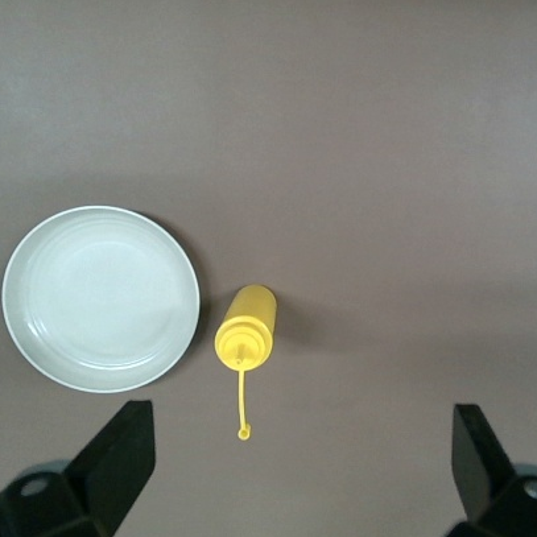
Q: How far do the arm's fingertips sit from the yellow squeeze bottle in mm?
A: 262
